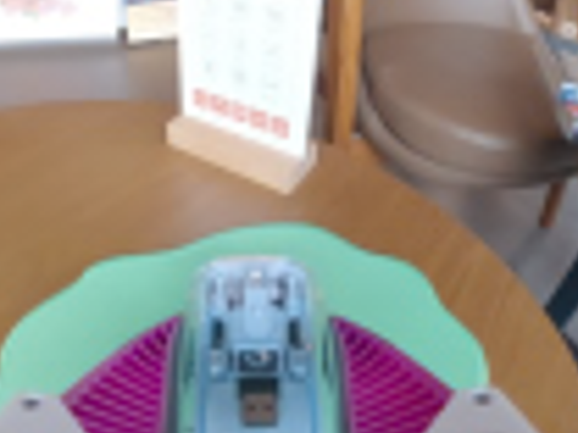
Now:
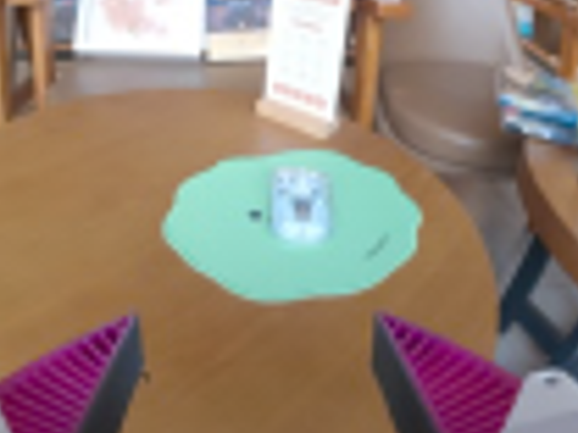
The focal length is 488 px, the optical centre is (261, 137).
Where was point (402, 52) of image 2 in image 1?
[390, 13]
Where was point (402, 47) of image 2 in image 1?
[390, 5]
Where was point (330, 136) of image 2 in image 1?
[301, 185]
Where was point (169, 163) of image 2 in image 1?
[2, 274]
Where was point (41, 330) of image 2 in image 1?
out of view
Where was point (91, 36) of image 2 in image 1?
out of view
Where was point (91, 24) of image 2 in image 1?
out of view
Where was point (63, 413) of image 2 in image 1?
out of view
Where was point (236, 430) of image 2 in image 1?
out of view
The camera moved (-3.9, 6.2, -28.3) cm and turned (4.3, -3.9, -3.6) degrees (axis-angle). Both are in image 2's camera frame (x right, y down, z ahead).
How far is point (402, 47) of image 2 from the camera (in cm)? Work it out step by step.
In image 1: (390, 5)
Lens distortion: too large to triangulate
Depth by eye ~ 120.5 cm
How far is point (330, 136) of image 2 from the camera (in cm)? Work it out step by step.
In image 1: (301, 185)
Lens distortion: small
Corrected for the turn = (301, 185) rotated by (-4.3, 3.9, 3.6) degrees = (331, 226)
Disparity in y = 226 - 136 = 90 px
Pixels from centre = 226 - 137 = 89 px
Depth = (focal length * move down - pixels from centre * move ahead) / disparity = (488 * 6.2 - 89 * (-28.3)) / 90 = (3025.6 - (-2518.7)) / 90 = 5544.3 / 90 = 61.6 cm
